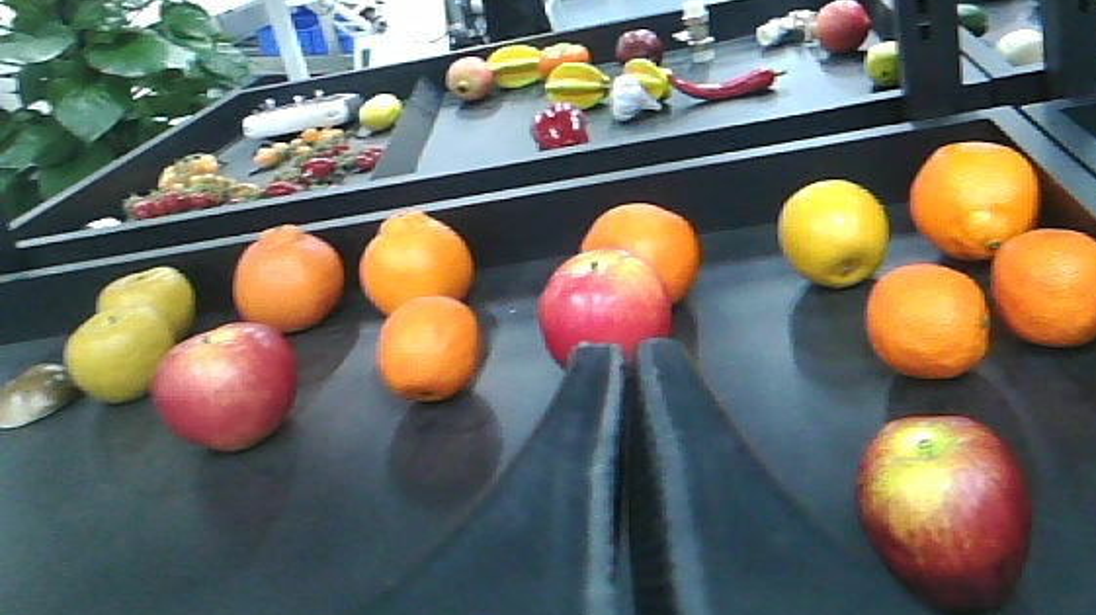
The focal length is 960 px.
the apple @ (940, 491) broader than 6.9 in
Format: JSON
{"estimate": false}
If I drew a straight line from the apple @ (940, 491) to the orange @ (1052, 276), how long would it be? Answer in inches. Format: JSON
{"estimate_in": 9.7}
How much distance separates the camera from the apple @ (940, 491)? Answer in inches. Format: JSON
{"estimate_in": 16.1}
